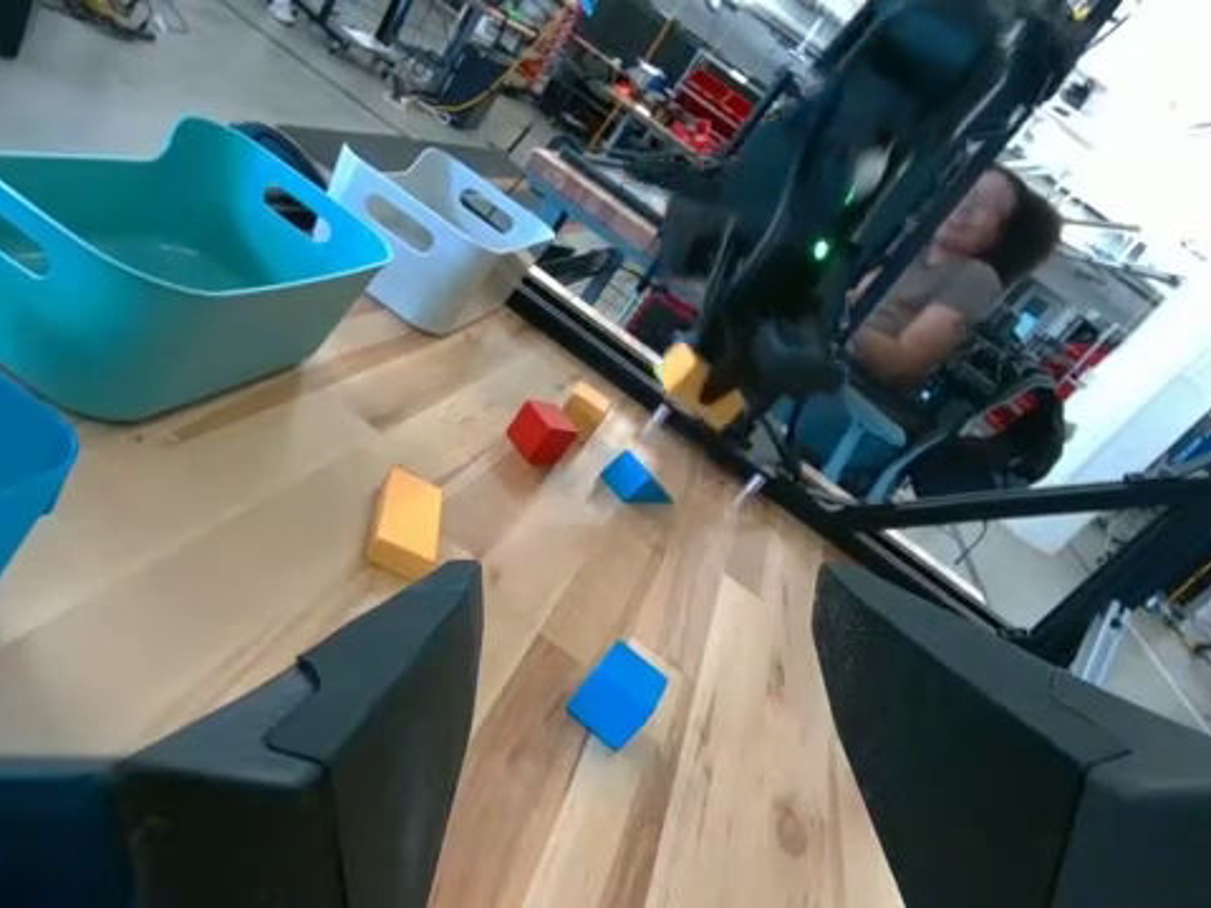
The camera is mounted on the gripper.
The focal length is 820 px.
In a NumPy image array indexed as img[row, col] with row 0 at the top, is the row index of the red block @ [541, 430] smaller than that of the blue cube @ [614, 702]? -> yes
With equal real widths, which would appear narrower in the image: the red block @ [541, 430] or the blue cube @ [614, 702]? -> the red block
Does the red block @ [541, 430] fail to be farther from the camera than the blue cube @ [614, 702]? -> no
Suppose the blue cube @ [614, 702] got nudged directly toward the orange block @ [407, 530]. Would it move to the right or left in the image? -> left
